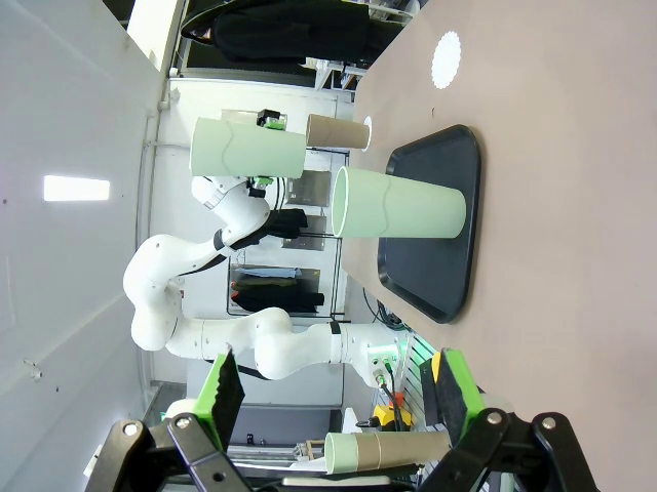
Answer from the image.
> What's the distance to point (176, 33) from the camera position?
A. 12ft
B. 3ft
C. 1ft
D. 6ft
A
> For this image, determine the depth of point (249, 71).
A. 8ft
B. 14ft
C. 5ft
B
> What's the distance from my viewpoint to point (393, 247)? Round it.
2ft.
> If I'm looking through this camera, how far away is point (88, 312)?
A. 9ft
B. 4ft
A
> Tell me how far it is between point (88, 312) and point (588, 358).
A. 5ft
B. 24ft
C. 11ft
C
> Estimate the camera's range to point (100, 53).
A. 4ft
B. 15ft
C. 2ft
D. 7ft
D
> I'm trying to tell which is farther from the camera, point (588, 358) or point (316, 176).
A. point (588, 358)
B. point (316, 176)
B
